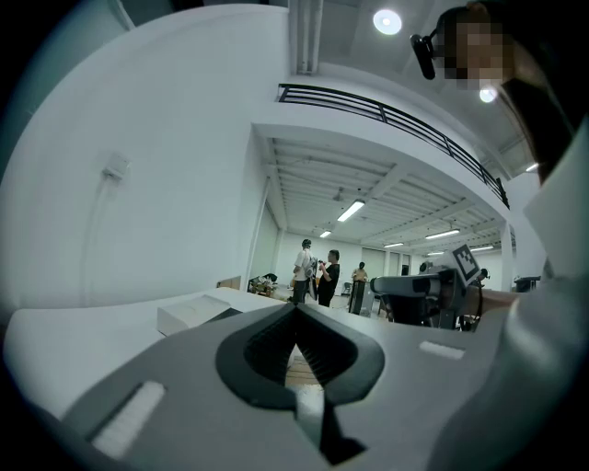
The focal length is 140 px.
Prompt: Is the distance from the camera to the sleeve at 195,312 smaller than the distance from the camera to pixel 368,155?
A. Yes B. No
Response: A

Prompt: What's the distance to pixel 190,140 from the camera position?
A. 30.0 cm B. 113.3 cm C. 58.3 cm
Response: C

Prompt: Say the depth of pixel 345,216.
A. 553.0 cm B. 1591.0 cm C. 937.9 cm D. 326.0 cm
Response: D

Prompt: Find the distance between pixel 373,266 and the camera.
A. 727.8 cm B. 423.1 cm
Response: B

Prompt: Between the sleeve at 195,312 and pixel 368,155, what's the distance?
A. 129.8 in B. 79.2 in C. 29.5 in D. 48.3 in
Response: B

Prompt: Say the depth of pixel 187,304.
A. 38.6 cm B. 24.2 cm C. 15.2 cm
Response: A

